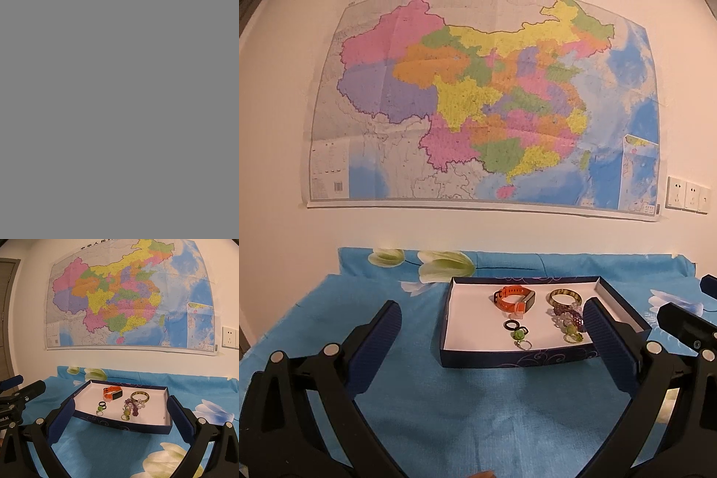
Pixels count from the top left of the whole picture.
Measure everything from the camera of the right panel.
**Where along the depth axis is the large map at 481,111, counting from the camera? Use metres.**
0.407 m from the camera.

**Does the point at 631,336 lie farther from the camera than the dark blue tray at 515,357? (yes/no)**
no

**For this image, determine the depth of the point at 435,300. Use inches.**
Roughly 14.6 in.

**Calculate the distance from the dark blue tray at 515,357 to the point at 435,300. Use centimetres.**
Close to 18.2 cm.

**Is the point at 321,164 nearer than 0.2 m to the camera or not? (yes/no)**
no

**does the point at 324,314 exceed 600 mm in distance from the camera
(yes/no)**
no

